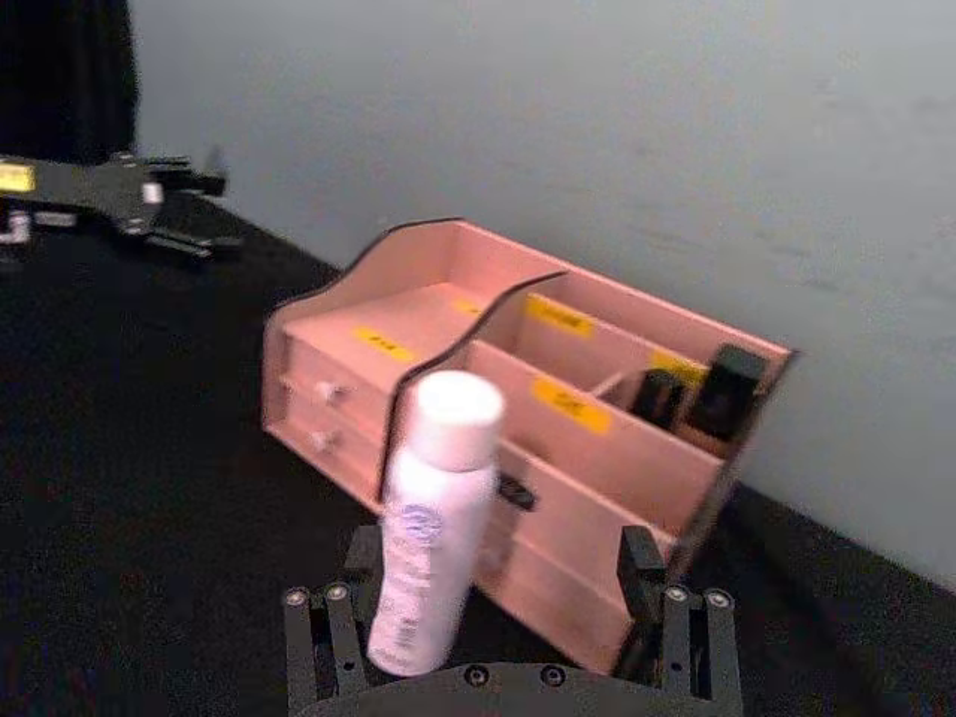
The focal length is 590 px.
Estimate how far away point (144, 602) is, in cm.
28.3
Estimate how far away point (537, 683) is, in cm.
10.1
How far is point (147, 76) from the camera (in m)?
0.880
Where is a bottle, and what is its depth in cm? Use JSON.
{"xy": [442, 474], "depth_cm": 22.5}
